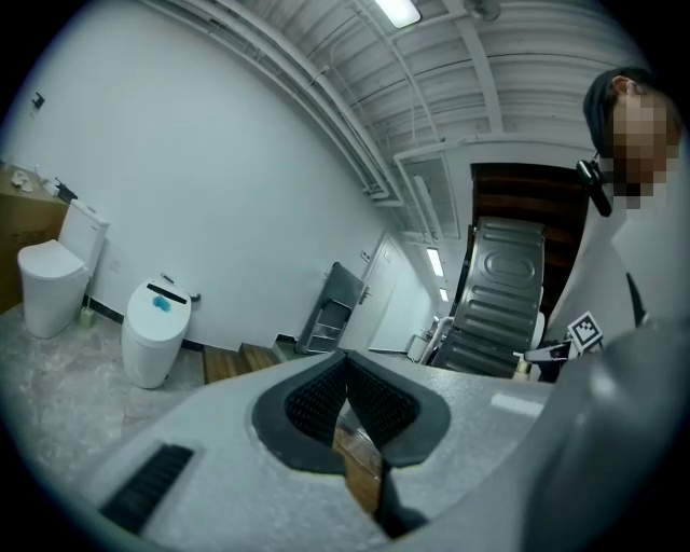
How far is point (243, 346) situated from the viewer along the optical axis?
1.368m

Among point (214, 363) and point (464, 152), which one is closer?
point (214, 363)

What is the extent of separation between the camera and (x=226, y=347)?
1.299 meters

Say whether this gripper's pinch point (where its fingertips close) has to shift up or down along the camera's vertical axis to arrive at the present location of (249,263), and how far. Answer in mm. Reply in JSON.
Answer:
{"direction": "up", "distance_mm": 136}

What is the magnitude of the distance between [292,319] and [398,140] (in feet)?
7.959

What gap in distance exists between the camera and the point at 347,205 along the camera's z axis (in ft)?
6.667

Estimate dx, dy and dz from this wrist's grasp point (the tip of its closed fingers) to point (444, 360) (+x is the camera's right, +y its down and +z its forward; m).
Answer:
(0.564, 0.452, 0.672)

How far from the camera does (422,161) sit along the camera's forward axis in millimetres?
1468

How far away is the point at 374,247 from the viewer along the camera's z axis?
2.575 meters

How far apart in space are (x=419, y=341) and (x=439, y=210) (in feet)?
12.854

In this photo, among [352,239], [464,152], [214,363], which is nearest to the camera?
[214,363]

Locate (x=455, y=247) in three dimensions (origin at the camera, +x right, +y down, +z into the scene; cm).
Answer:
(195.4, -44.7, 254.1)

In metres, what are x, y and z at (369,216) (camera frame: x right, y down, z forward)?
(0.365, -0.851, 2.355)

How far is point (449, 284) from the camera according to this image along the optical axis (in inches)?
159.37

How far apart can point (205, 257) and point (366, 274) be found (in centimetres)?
206.1

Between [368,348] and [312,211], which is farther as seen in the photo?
[368,348]

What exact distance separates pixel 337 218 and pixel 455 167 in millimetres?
1437

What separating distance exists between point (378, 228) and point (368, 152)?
3.979 feet

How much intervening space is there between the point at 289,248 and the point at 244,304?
707 millimetres

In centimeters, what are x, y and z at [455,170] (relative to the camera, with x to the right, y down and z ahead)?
(114.5, -105.7, 133.3)

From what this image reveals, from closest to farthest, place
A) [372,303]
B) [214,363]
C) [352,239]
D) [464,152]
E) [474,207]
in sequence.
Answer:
[214,363], [464,152], [474,207], [352,239], [372,303]

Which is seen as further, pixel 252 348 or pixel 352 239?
pixel 352 239

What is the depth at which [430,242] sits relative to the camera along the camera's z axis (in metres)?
2.699

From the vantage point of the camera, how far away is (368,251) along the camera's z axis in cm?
248.1

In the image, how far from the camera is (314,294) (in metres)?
1.938

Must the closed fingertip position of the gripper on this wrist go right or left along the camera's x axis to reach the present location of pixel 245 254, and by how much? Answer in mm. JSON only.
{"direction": "left", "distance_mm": 895}

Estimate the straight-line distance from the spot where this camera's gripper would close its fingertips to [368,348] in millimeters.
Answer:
3315
